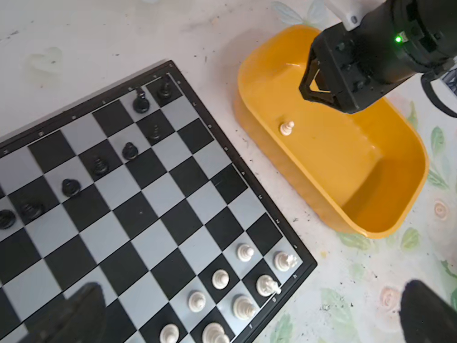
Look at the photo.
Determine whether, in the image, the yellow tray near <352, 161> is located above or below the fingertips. Above.
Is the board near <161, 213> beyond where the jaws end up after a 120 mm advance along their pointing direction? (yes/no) Yes.
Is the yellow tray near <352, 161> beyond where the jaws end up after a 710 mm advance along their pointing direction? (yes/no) No.
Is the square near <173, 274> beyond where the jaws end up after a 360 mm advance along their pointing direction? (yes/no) No.
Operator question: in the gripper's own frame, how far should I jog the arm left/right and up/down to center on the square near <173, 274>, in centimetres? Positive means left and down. (7.6, 16.2)
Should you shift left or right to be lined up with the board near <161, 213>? left
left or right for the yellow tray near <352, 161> right
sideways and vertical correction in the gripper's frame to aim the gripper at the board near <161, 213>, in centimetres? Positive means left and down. (9.2, 12.5)
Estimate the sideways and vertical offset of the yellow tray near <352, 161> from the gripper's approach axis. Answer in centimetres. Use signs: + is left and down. (-13.9, 14.1)
